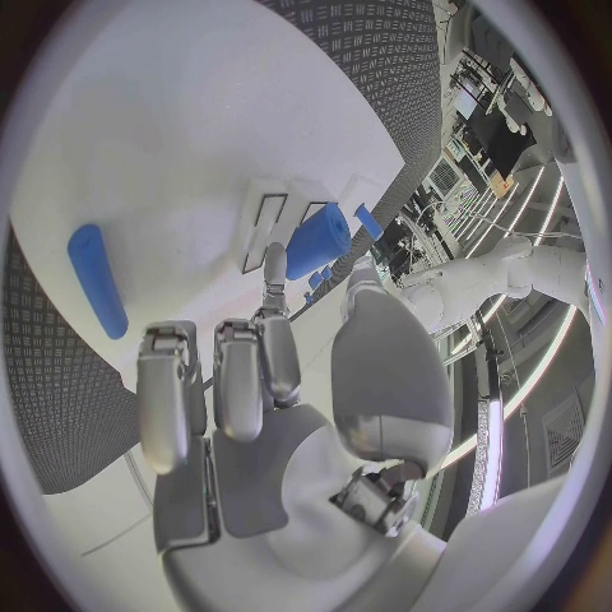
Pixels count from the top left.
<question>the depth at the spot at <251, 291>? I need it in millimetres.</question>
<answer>180</answer>
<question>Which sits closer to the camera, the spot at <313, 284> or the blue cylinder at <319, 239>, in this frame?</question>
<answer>blue cylinder at <319, 239></answer>
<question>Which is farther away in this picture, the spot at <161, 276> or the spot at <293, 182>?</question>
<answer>spot at <293, 182></answer>
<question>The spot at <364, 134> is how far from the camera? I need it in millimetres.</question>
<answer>114</answer>
